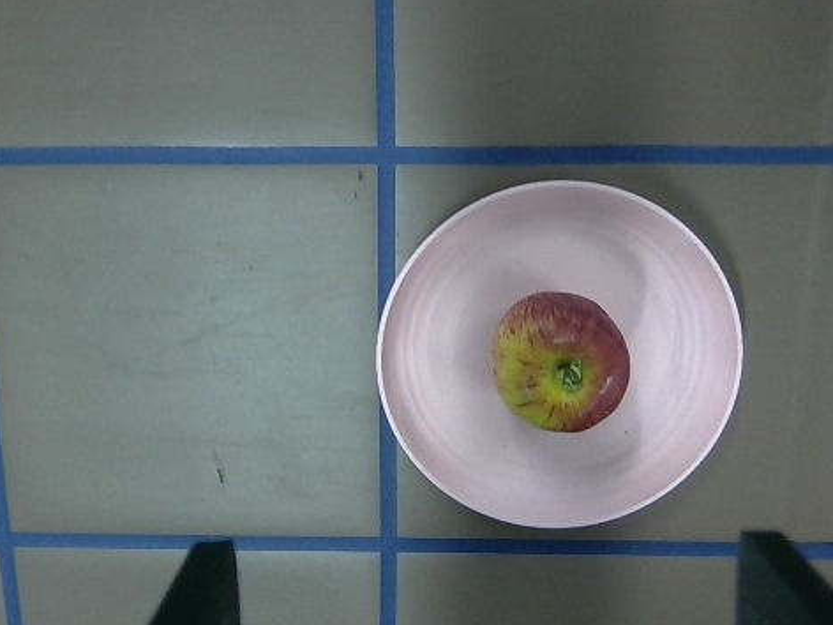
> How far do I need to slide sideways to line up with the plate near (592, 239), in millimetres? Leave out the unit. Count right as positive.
84
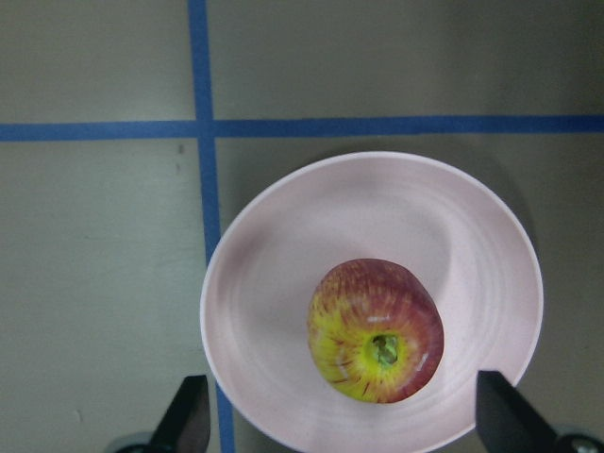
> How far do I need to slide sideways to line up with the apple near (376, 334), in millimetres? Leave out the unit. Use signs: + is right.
22
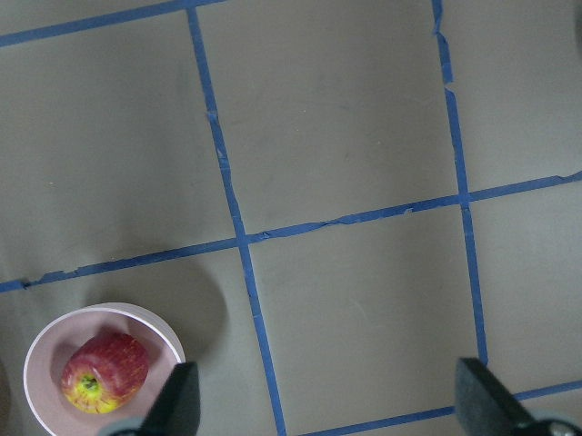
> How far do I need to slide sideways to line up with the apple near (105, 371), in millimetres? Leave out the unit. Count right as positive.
-184
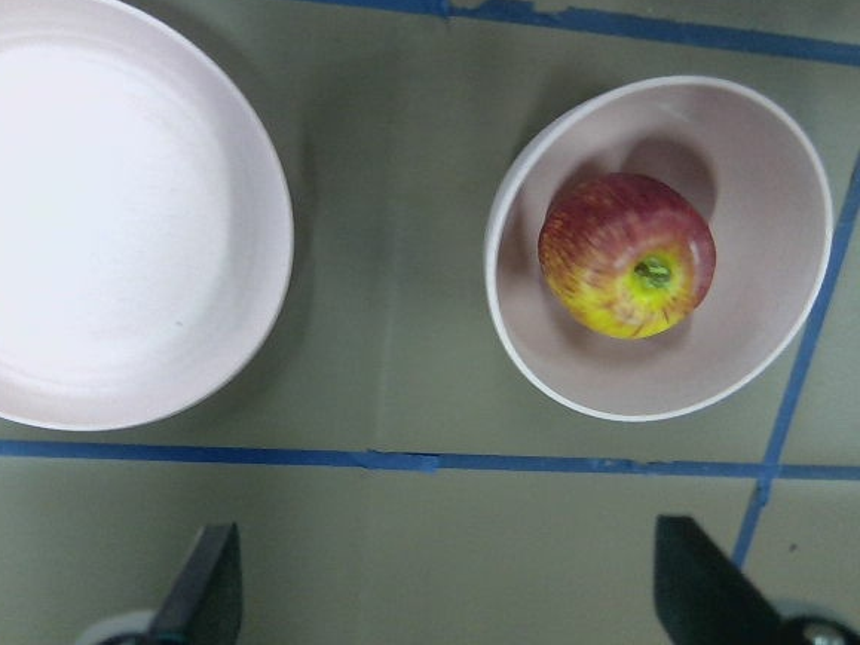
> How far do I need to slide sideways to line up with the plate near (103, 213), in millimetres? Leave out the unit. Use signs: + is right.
-146
